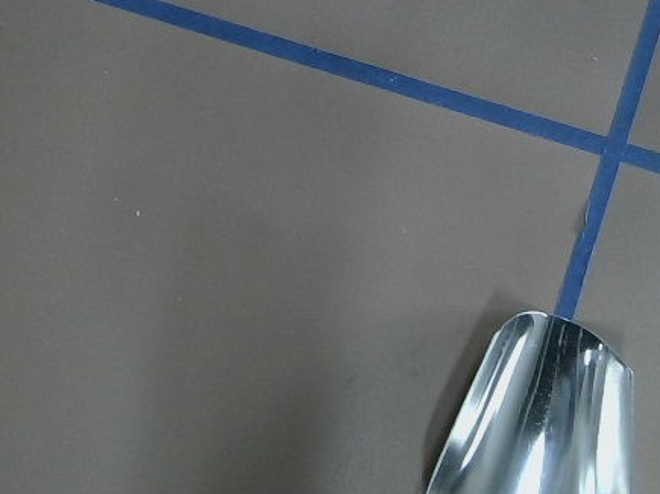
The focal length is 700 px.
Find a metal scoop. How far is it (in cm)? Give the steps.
Pixel: (534, 461)
Opposite edges: (452, 428), (630, 428)
Apparent size = 630 − 452 = 178 px
Real size ≈ 8.6 cm
Distance = focal length × real size ÷ apparent size = 700 × 8.6 ÷ 178 = 33.8 cm
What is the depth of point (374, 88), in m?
0.353
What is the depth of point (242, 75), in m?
0.352
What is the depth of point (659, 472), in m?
0.352
